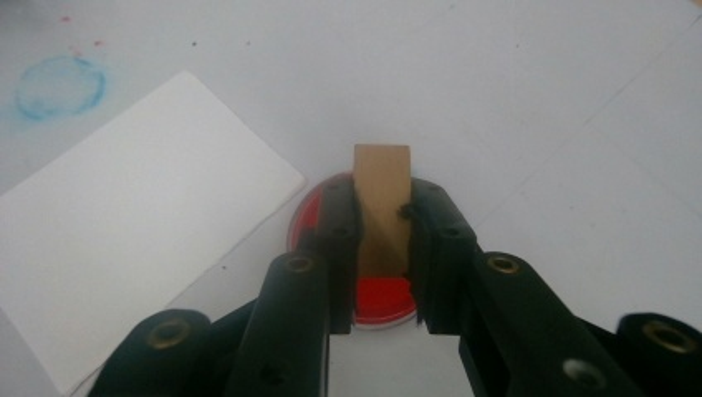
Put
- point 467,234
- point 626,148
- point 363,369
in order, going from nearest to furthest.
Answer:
1. point 467,234
2. point 363,369
3. point 626,148

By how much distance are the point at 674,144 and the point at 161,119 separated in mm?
314

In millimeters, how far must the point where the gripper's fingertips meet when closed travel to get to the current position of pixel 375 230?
18

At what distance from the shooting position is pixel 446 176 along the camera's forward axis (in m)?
0.207

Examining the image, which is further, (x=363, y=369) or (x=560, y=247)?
(x=560, y=247)

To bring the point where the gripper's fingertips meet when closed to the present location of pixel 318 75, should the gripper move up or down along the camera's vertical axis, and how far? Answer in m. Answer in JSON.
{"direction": "up", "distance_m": 0.083}

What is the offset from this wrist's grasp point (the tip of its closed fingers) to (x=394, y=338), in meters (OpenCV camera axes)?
(0.013, 0.062, 0.062)

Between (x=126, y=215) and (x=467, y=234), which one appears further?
(x=126, y=215)

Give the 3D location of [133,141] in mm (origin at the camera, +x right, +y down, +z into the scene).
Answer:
(-122, -32, 201)

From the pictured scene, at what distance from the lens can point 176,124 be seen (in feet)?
0.677

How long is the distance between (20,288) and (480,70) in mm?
282

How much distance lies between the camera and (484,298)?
0.066 meters

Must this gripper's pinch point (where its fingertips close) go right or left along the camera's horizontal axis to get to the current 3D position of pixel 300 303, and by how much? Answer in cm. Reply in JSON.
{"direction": "left", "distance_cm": 1.7}

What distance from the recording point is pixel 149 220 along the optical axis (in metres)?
0.186

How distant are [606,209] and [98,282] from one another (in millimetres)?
275

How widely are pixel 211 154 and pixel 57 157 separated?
0.271 ft

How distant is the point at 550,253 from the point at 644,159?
94mm

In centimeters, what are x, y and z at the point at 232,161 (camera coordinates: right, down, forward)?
(-6.6, -2.1, 20.1)

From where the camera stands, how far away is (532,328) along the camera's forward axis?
5.6cm

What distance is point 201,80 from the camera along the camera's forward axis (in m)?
0.218

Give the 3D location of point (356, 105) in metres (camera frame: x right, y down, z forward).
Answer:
(0.004, -0.057, 0.219)

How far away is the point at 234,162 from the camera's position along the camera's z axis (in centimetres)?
20.0

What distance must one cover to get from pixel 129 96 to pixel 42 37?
0.073 m

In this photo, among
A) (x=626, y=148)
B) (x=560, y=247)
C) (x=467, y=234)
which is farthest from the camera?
(x=626, y=148)

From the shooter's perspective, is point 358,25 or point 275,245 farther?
point 358,25

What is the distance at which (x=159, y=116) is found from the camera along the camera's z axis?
20.8cm

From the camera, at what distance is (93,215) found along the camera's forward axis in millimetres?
185
